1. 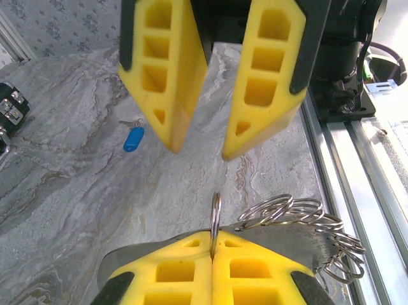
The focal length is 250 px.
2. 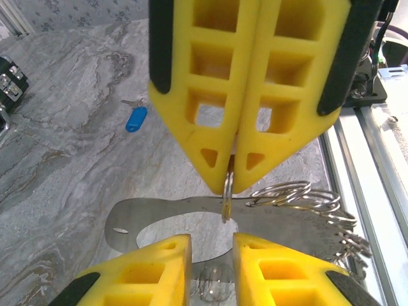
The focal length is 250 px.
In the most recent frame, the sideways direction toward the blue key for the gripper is left.
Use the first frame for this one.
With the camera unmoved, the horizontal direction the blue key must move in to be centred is right.
